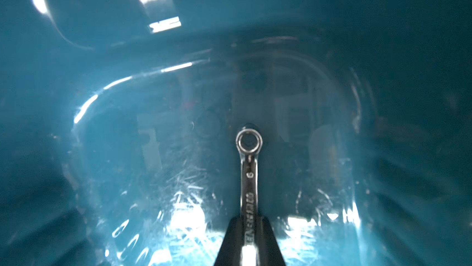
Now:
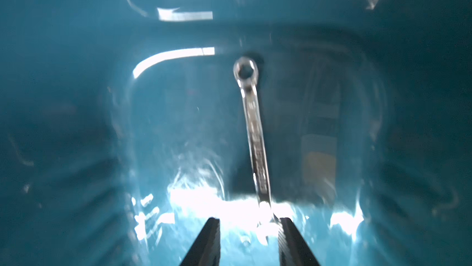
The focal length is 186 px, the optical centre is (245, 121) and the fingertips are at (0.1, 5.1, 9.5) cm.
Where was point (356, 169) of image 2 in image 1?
[346, 168]
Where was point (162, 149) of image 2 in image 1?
[129, 189]
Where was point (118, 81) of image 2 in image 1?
[65, 125]
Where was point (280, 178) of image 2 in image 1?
[276, 193]
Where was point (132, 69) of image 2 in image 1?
[79, 108]
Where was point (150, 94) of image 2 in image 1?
[105, 130]
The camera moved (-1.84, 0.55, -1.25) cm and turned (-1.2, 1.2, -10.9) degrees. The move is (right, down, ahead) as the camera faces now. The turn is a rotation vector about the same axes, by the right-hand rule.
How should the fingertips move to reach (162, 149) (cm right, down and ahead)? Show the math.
Same point in image 1: (129, 189)
Lens distortion: small
Without the rotation = (129, 189) rotated by (1.2, -1.2, 10.9) degrees = (114, 162)
Disparity in x = 114 - 162 = -48 px
Pixels from centre = 114 - 245 = -131 px
Depth = (focal length * move right - pixels from centre * move ahead) / disparity = (186 * (-1.84) - (-131) * (-1.25)) / (-48) = (-342.24 - 163.75) / (-48) = -505.99 / (-48) = 10.5 cm
Right of the camera = (x - centre x) * depth / focal length = (162 - 245) * 10.5 / 186 = -4.7 cm
Down from the camera = (y - centre y) * depth / focal length = (149 - 121) * 10.5 / 186 = 1.6 cm
From the fingertips = (right, down, depth) - fingertips = (-4.7, 1.6, 10.5) - (0.1, 5.1, 9.5) = (-4.8, -3.5, 1.0) cm
Would closing now pinch that exact spot? no
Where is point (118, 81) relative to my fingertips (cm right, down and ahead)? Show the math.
Same point in image 1: (65, 125)
Lens distortion: small
Without the rotation = (65, 125) rotated by (1.2, -1.2, 10.9) degrees = (60, 86)
Disparity in x = 60 - 118 = -58 px
Pixels from centre = 60 - 245 = -185 px
Depth = (focal length * move right - pixels from centre * move ahead) / disparity = (186 * (-1.84) - (-185) * (-1.25)) / (-58) = (-342.24 - 231.25) / (-58) = -573.49 / (-58) = 9.9 cm
Right of the camera: about -6.7 cm
Down from the camera: about -1.9 cm
From the fingertips = (right, down, depth) - fingertips = (-6.7, -1.9, 9.9) - (0.1, 5.1, 9.5) = (-6.8, -7.0, 0.4) cm
Would closing now pinch that exact spot? no
